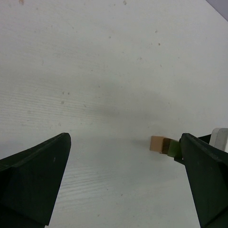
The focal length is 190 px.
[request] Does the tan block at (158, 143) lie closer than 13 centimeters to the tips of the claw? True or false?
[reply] false
